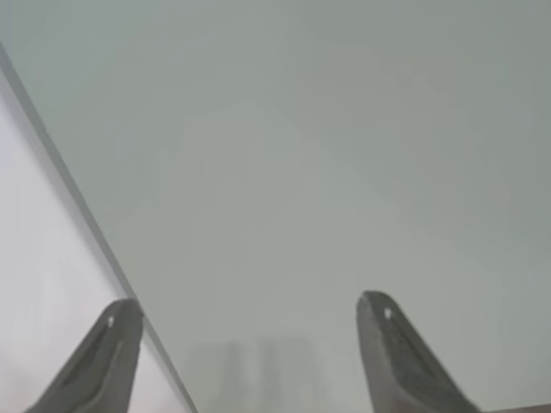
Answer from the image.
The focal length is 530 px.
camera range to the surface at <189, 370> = 37 cm.
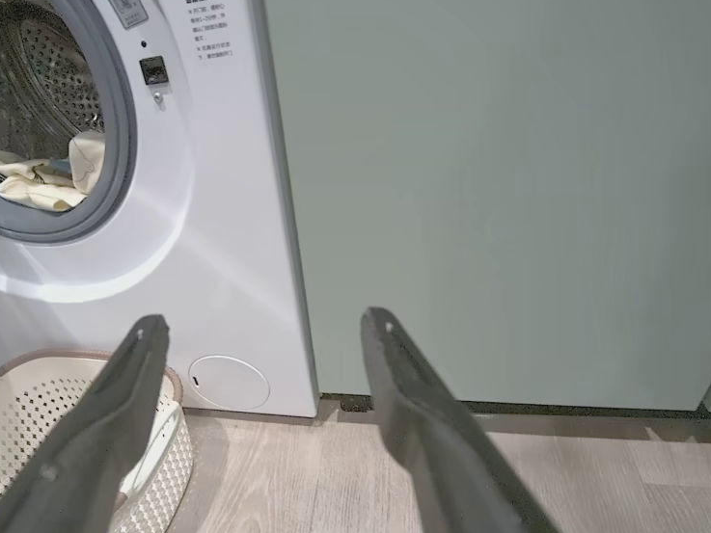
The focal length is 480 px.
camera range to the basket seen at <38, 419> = 60 cm.
